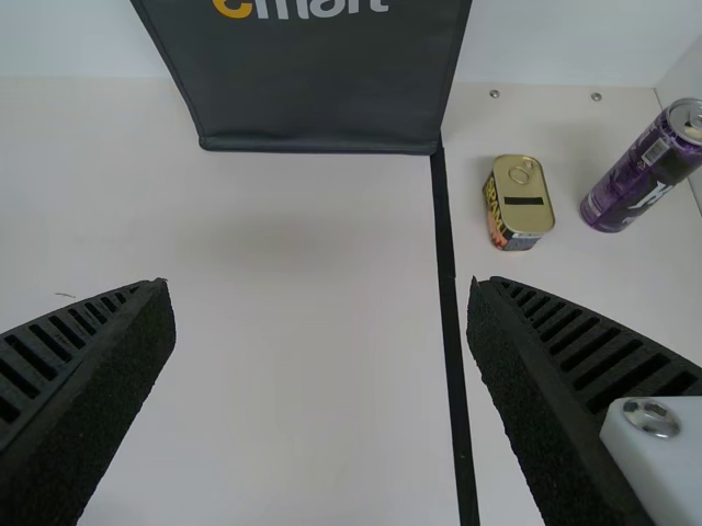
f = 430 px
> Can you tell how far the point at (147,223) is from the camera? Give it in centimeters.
50.1 cm
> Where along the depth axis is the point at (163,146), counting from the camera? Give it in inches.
21.6 in
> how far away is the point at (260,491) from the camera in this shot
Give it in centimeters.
38.5 cm
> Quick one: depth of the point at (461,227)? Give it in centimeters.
50.3 cm
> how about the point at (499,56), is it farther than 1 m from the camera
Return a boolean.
false
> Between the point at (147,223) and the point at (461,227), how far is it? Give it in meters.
0.366 m
